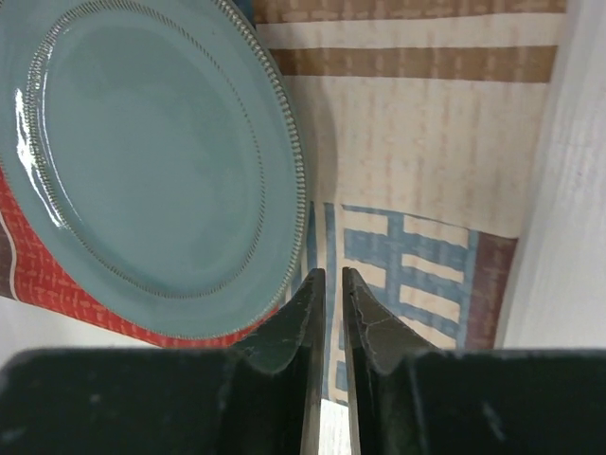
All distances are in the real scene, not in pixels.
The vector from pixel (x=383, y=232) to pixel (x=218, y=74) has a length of 11.0 cm.
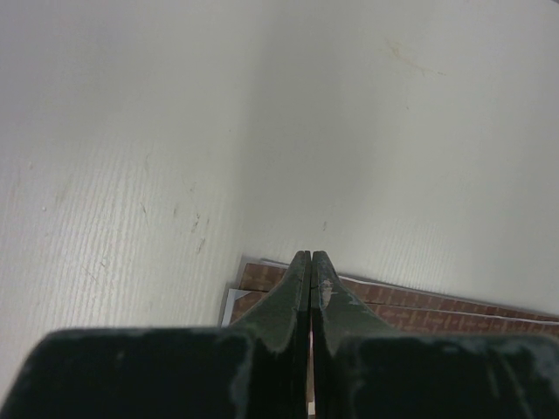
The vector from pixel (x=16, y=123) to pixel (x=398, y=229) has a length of 26.4 cm.
